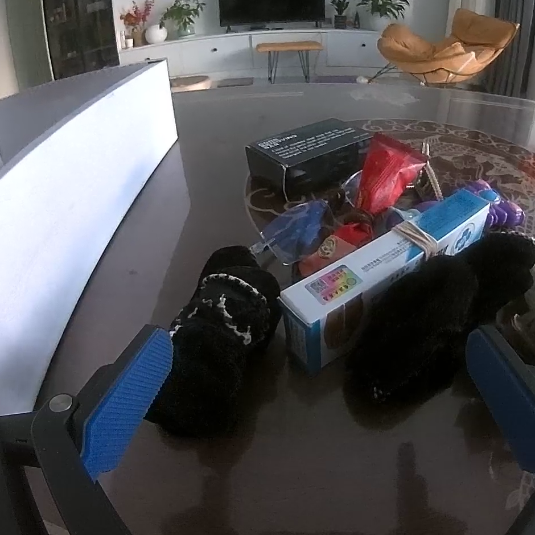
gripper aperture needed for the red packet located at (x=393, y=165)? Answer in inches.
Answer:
About 1.1 in across.
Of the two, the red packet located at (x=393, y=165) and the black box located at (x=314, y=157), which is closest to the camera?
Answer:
The red packet sits closer.
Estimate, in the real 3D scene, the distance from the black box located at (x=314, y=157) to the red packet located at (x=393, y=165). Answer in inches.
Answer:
About 2.7 in apart.
